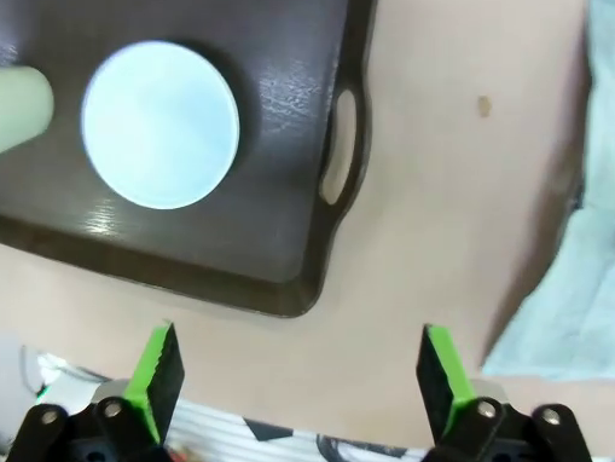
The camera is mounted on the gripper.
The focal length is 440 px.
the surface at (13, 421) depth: 1.990 meters.
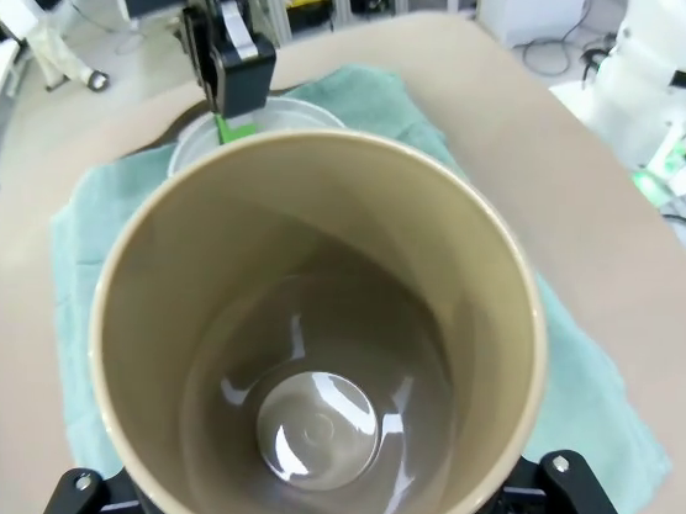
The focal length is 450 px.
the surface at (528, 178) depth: 0.336 meters.
